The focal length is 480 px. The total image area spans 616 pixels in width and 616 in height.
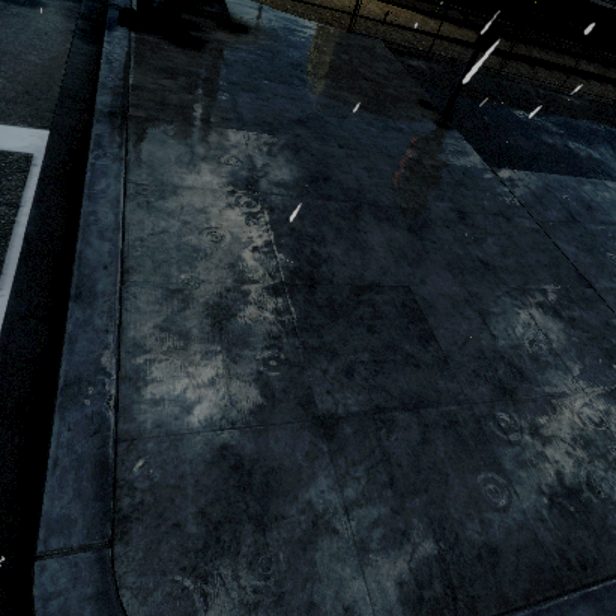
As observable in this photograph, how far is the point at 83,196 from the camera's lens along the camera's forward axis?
409 cm

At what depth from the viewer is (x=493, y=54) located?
38.3 feet

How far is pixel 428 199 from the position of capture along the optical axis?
5.75 metres

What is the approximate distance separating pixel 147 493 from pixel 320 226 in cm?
289

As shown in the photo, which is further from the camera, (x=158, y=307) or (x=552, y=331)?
(x=552, y=331)

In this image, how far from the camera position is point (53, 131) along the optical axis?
4.89 metres

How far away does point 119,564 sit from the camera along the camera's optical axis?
2519 mm

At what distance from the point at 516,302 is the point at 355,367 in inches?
84.4

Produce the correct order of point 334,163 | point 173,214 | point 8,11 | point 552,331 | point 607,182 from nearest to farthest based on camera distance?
1. point 173,214
2. point 552,331
3. point 334,163
4. point 8,11
5. point 607,182

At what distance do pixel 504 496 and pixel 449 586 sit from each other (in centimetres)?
76

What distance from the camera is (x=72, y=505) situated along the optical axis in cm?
260

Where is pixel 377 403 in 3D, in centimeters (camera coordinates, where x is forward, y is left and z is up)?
(355, -51, -67)

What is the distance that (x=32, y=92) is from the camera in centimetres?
537

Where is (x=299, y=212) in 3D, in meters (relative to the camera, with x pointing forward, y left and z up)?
(4.82, 0.08, 0.99)

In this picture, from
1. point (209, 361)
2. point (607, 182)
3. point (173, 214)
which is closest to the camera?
point (209, 361)

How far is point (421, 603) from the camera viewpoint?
9.09 ft

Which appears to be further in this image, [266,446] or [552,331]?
[552,331]

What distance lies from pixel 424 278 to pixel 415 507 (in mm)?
2223

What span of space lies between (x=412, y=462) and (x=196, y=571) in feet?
4.85

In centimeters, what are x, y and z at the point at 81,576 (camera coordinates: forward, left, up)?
(243, 104, -122)

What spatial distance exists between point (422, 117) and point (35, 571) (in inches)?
290

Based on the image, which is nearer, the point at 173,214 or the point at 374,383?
the point at 374,383

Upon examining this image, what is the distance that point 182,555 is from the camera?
261cm
